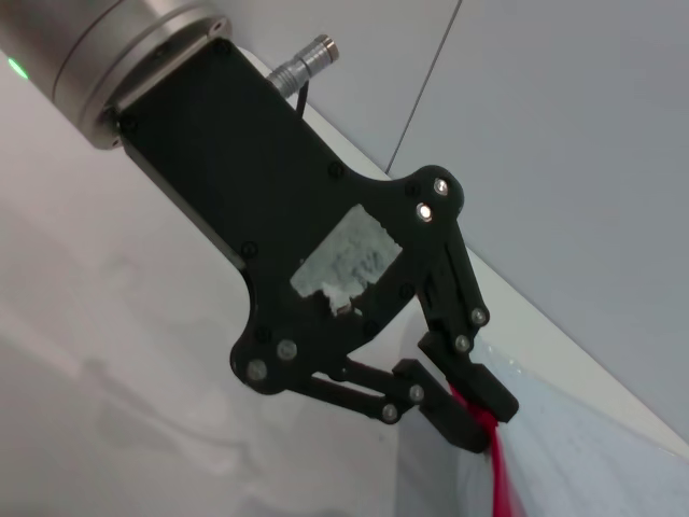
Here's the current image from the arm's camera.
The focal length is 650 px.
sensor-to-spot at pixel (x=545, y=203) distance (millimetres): 501
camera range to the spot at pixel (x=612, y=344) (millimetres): 477
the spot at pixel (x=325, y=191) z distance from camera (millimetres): 178
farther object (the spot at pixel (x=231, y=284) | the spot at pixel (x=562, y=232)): spot at pixel (x=562, y=232)
